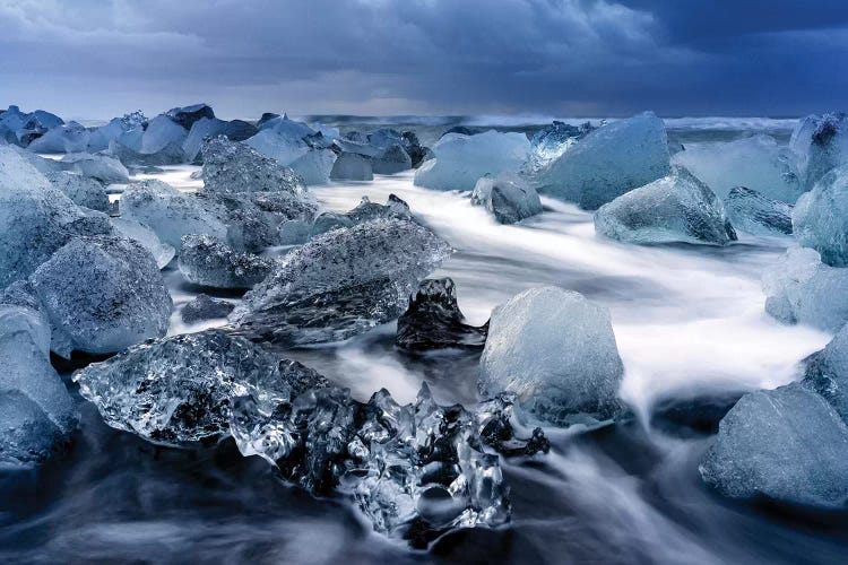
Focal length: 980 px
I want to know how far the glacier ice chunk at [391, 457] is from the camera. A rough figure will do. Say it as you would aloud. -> two hundred twenty-six centimetres
